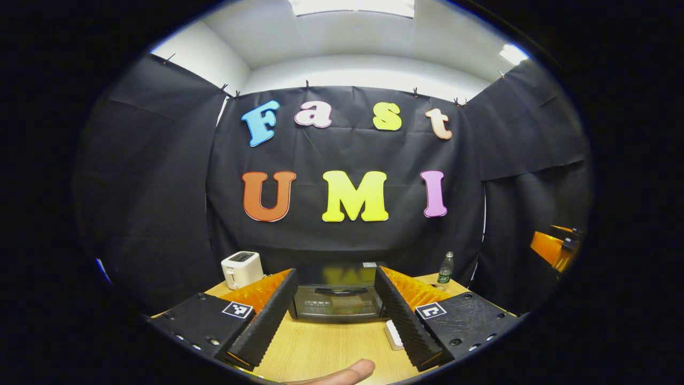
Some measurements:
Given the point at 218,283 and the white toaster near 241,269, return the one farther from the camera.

Looks like the point at 218,283.

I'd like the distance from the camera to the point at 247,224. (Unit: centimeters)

Its depth is about 80.1 centimeters.

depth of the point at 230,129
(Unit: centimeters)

It's roughly 83.7 centimeters from the lens.

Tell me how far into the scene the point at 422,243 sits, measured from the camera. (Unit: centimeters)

Roughly 80.9 centimeters.

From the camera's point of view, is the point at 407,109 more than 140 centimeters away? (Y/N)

N

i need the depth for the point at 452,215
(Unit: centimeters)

It's roughly 82.4 centimeters from the lens.

